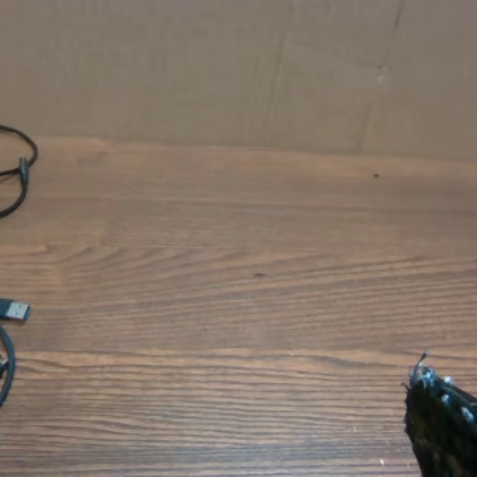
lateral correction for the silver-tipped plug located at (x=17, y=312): Left
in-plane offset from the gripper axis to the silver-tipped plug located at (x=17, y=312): Left: 14 cm, down: 12 cm
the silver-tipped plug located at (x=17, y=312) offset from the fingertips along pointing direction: 19 cm
